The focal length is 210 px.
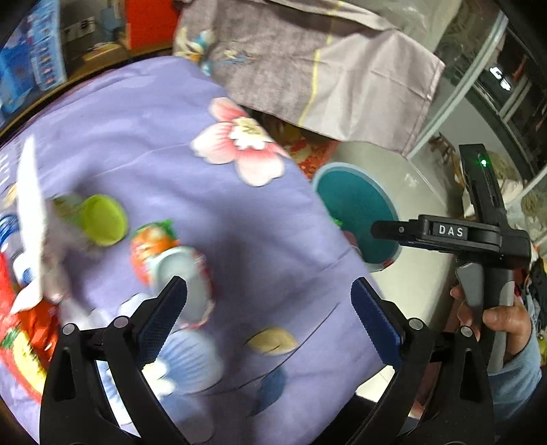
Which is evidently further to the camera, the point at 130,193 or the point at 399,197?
the point at 399,197

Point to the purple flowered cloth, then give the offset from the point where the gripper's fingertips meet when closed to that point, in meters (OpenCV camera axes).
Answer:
(191, 178), offset (-0.089, -0.087, 0.105)

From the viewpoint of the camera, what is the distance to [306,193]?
0.259 meters

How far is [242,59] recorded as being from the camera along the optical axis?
478mm

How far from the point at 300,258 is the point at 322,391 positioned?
149mm

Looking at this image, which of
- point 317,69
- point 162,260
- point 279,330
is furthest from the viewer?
point 317,69

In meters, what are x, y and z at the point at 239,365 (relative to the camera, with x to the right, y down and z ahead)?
(-0.025, 0.130, 0.158)

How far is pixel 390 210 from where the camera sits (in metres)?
0.417

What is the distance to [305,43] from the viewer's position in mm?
489

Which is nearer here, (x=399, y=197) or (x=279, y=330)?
(x=279, y=330)

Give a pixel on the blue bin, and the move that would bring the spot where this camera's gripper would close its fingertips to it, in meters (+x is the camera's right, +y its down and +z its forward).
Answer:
(355, 212), offset (0.224, -0.059, 0.371)

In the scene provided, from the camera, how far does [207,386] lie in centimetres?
14.1

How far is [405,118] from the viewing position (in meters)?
0.489

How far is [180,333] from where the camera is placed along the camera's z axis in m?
0.160

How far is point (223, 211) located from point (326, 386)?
0.727 ft

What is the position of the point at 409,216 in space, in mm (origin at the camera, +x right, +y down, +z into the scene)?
(857, -33, 1063)

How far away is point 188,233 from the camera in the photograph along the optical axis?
20.6 cm

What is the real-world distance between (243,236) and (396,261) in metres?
0.950

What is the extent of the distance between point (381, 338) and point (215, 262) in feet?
0.535
